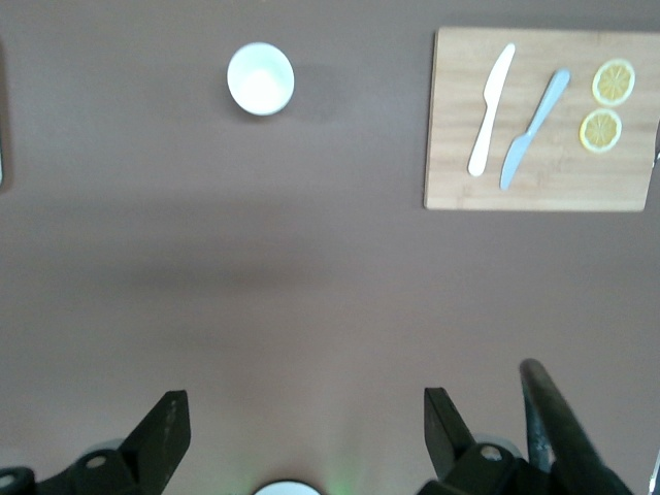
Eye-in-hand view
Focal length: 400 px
Say the depth of pixel (x=372, y=444).

0.679 metres.

need distance pixel (x=628, y=27) to pixel (x=136, y=85)

0.665 metres.

0.3 metres: is pixel (x=628, y=27) farther than that from the camera? (yes/no)

Yes.

